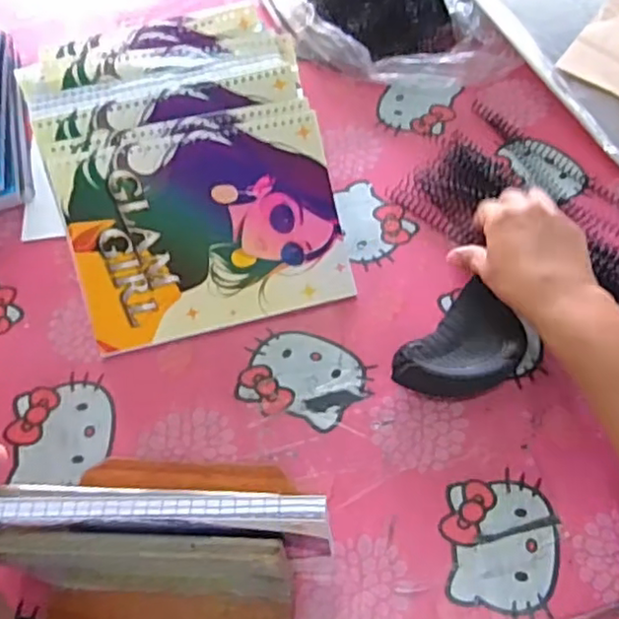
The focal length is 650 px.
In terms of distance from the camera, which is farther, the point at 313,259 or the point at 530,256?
the point at 313,259

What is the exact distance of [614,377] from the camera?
1.210 feet

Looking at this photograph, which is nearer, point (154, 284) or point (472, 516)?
point (472, 516)

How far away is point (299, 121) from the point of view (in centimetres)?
49.8

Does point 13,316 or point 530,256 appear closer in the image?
point 530,256

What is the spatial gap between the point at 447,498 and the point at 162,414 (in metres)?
0.207

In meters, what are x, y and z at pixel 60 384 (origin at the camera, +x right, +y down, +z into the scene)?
(-0.182, 0.055, 0.489)

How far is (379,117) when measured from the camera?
0.605 meters

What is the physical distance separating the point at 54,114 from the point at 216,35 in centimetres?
14.9

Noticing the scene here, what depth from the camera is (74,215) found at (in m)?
0.479

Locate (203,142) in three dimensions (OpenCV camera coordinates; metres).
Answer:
(-0.078, -0.126, 0.486)

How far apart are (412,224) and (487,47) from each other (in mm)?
207

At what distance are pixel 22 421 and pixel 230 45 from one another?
33.3 centimetres

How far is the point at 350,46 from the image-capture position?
0.607 metres

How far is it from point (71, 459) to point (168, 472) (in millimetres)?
71

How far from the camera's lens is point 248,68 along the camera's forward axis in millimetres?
508

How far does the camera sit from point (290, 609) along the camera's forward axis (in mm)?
399

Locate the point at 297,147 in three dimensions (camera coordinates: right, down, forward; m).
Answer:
(-0.009, -0.126, 0.498)

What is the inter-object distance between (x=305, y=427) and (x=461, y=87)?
1.195 ft

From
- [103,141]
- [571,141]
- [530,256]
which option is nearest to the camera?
[530,256]

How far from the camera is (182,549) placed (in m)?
0.315

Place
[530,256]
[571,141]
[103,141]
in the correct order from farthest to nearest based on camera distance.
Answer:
[571,141], [103,141], [530,256]

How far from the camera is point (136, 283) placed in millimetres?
491
